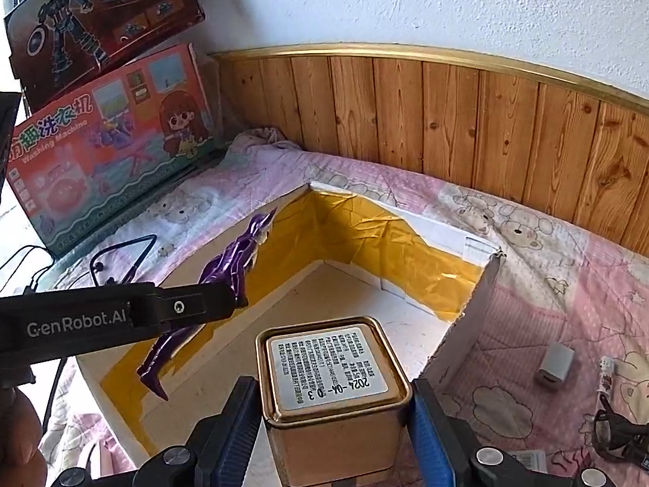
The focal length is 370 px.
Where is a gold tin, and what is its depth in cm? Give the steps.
Position in the image: (334, 385)
Endpoints: (263, 416), (411, 394)
Size in the image = √((411 − 263)² + (416 − 394)²) = 150 px
True size ≈ 4.5 cm
Distance = focal length × true size / size in the image = 370 × 4.5 / 150 = 11.1 cm
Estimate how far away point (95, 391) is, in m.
0.229
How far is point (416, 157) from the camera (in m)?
0.599
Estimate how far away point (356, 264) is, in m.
0.429
